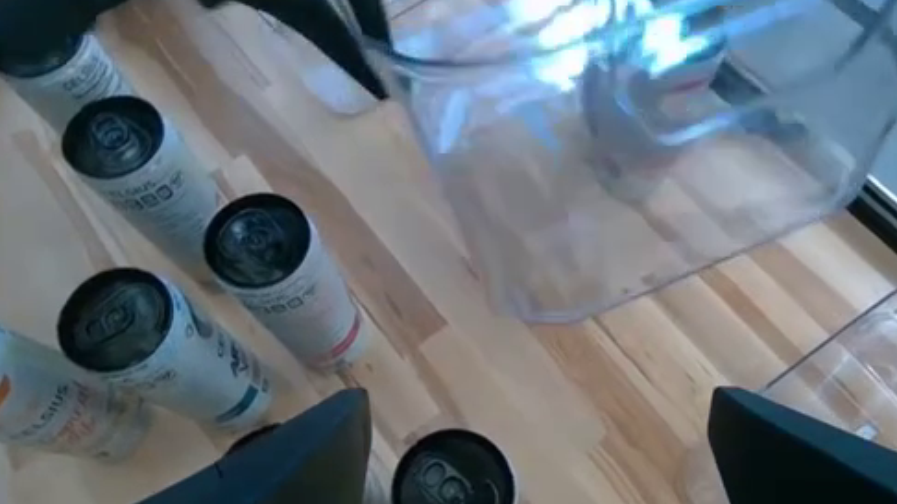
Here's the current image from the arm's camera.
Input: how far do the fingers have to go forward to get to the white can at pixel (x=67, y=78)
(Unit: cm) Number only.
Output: 27.5
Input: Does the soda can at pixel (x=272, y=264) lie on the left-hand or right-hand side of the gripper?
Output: left
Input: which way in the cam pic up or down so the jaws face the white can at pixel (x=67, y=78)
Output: up
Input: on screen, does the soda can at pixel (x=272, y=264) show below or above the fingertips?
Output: above
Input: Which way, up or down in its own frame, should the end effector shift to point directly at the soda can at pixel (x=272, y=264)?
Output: down
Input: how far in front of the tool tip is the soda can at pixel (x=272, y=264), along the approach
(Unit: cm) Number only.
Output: 19.4
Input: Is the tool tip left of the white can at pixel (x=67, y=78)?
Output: no
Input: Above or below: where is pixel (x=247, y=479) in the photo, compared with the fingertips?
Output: below
